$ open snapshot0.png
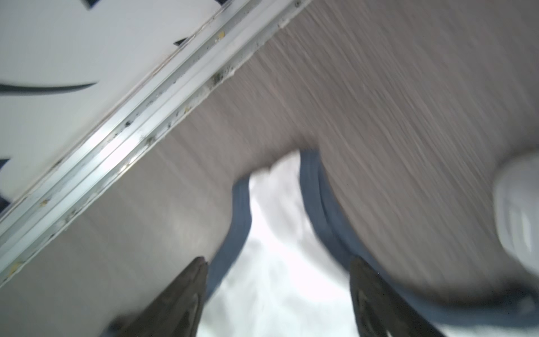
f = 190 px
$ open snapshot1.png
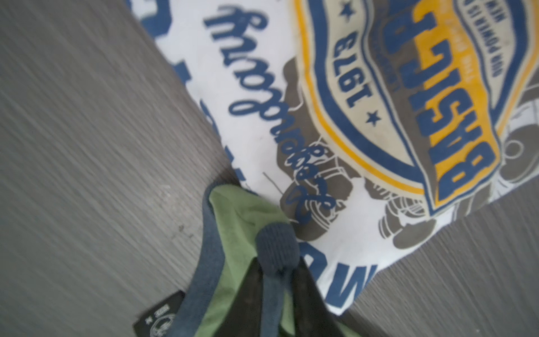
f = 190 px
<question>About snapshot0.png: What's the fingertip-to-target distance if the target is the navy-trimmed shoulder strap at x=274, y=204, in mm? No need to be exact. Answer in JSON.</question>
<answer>{"value_mm": 70}</answer>
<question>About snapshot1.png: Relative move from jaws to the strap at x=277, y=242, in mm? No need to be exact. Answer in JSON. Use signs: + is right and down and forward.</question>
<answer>{"right_mm": 3, "down_mm": -24, "forward_mm": -4}</answer>
